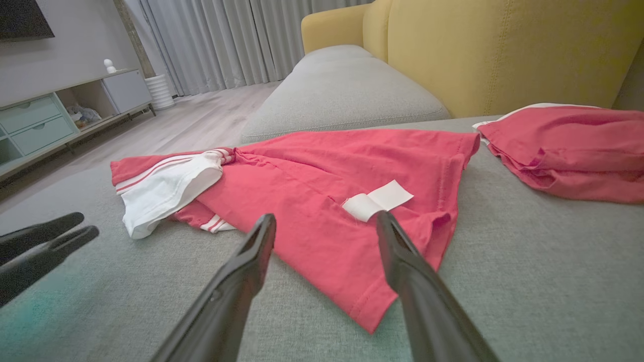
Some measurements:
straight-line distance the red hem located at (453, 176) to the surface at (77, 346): 0.31 m
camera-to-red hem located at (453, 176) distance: 0.20 m
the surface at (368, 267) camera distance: 0.17 m
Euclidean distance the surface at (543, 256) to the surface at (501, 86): 0.47 m
